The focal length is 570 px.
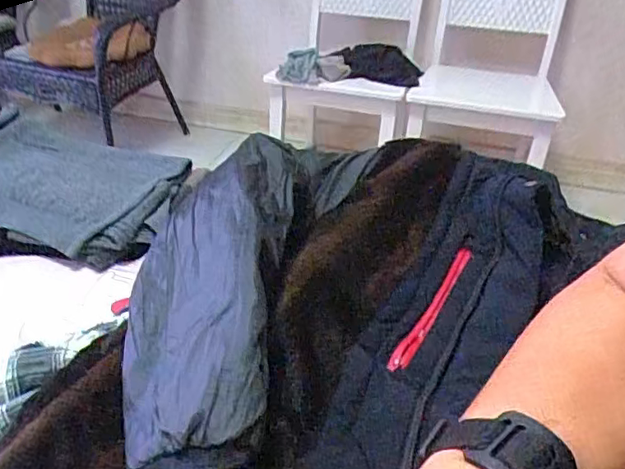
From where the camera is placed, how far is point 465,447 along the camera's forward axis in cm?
25.4

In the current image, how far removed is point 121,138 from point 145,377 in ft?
6.879

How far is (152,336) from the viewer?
0.488m

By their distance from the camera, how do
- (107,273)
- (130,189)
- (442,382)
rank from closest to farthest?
1. (442,382)
2. (107,273)
3. (130,189)

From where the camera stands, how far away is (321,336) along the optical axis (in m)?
0.478

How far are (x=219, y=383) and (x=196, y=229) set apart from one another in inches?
7.97

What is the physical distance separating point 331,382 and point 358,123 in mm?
2299

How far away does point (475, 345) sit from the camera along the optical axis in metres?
0.477

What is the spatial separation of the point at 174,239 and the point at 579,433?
1.356 ft

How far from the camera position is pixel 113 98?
2.755 meters

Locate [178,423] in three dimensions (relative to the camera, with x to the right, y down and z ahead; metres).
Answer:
(-0.091, 0.128, 0.383)

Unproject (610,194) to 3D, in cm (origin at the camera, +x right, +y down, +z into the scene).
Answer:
(110.3, -14.8, 216.2)

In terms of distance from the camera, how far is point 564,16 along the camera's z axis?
5.387 feet

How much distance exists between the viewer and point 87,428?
17.33 inches

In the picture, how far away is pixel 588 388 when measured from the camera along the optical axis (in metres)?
0.270

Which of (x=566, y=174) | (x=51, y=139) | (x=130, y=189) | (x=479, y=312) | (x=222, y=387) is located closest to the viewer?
(x=222, y=387)

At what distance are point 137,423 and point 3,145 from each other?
877mm

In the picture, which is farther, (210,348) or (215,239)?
(215,239)

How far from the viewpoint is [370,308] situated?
514 millimetres

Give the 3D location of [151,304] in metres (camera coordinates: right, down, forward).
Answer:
(-0.148, 0.065, 0.520)

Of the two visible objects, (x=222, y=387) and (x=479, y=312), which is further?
(x=479, y=312)

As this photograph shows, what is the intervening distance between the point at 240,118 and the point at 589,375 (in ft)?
8.640
